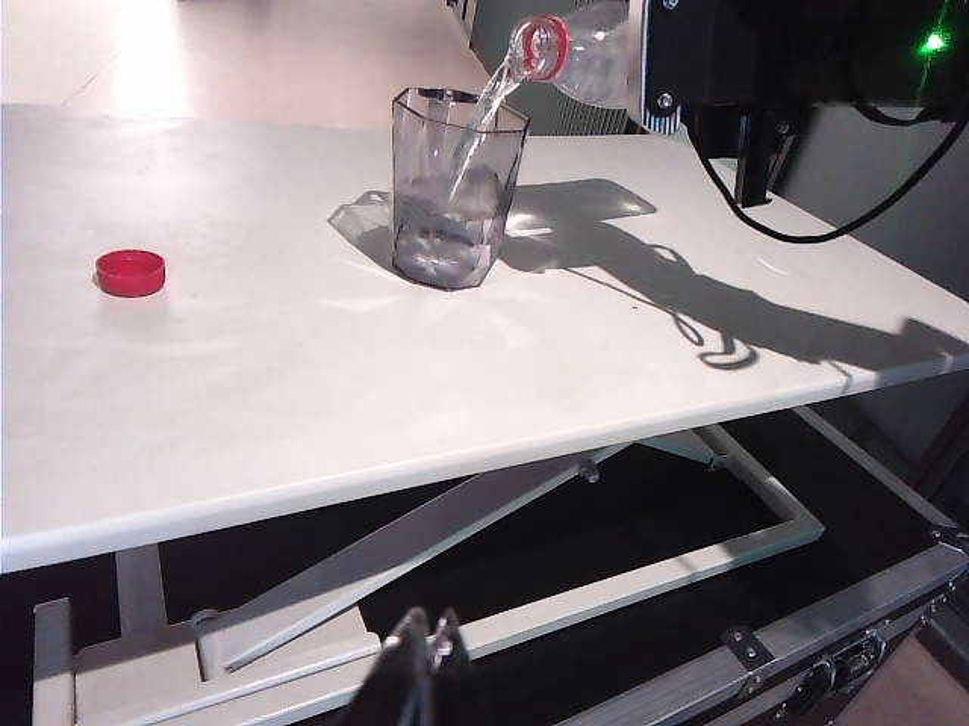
1. how far left-right is the bottle located at column 577, row 52 relative to the hand
A) right: 5 cm
B) left: 5 cm
A
2. Forward distance along the gripper's axis, fingertips to the bottle located at column 577, row 52?
A) 18 cm
B) 149 cm
C) 74 cm
D) 36 cm
D
3. in my own camera frame should I move up or down so I'm pointing straight at the bottle located at column 577, row 52
A) up
B) down
A
